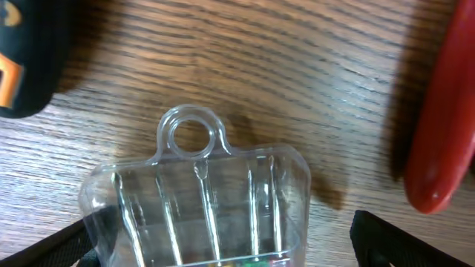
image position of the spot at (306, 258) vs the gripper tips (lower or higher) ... Lower
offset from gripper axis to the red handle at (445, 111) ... Right: 7 cm, up: 5 cm
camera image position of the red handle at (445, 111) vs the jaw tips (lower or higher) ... Higher
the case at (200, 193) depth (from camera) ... 9 cm
